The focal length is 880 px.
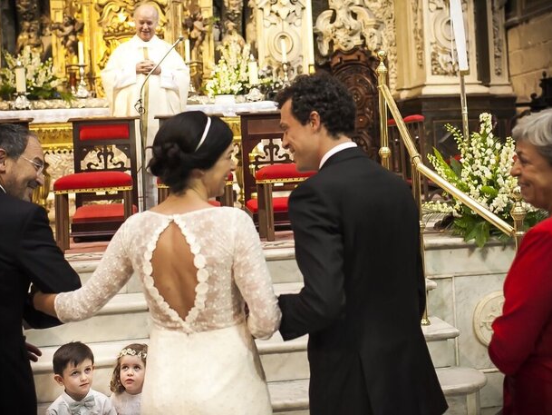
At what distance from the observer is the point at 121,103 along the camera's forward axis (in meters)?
8.24

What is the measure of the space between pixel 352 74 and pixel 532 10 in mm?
2415

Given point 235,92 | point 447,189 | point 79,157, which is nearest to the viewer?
point 447,189

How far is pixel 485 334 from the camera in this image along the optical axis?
5.59 meters

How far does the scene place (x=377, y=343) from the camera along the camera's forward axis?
9.19 ft

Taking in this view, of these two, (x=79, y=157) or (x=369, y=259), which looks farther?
(x=79, y=157)

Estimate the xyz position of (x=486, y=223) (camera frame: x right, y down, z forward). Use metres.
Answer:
(1.34, 0.10, 5.63)

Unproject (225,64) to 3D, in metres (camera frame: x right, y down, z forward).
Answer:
(-0.60, -1.68, 10.45)

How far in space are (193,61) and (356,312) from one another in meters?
8.36

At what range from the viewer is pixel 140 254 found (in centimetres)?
273

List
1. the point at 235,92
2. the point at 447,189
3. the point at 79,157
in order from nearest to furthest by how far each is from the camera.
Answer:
the point at 447,189 → the point at 79,157 → the point at 235,92

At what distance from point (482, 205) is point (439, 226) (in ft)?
2.32

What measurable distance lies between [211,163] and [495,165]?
11.2 ft

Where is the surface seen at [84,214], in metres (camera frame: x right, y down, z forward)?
(-1.56, 0.06, 7.19)

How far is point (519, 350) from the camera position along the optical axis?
8.60ft

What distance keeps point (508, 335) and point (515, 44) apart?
9.67 metres

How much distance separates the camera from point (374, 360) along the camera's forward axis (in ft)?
9.16

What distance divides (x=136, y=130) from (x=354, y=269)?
18.2ft

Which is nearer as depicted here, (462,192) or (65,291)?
(65,291)

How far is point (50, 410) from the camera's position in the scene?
397cm

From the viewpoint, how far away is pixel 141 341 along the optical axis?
505 cm

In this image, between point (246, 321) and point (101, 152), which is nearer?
point (246, 321)

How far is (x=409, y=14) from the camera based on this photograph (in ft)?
36.9
